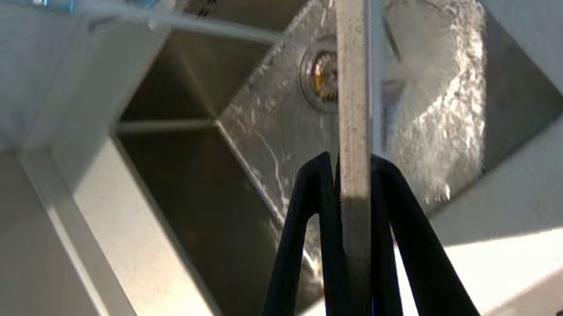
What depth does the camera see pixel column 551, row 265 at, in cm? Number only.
40.8
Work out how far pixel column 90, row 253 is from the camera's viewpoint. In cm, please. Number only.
89.7
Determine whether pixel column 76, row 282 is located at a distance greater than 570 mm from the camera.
yep
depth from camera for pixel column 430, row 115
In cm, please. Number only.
69.1
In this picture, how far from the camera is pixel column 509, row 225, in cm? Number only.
42.6
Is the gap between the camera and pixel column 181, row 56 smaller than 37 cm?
nope
